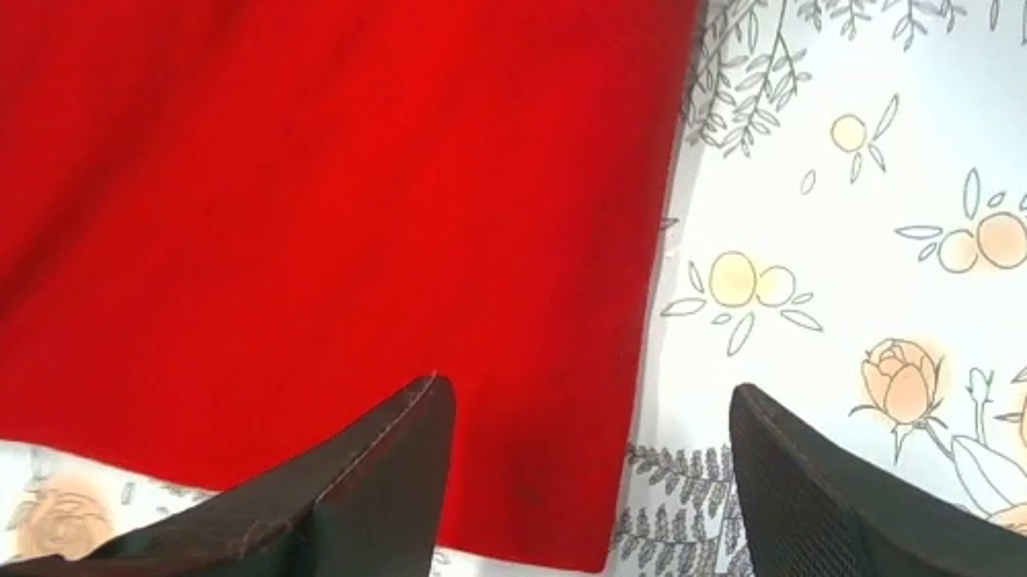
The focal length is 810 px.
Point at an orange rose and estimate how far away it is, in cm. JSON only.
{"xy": [898, 366], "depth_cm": 18.2}
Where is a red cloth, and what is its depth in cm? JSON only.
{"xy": [317, 79], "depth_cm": 18.7}
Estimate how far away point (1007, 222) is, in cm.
18.0
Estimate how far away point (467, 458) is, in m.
0.19
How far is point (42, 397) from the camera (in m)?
0.20
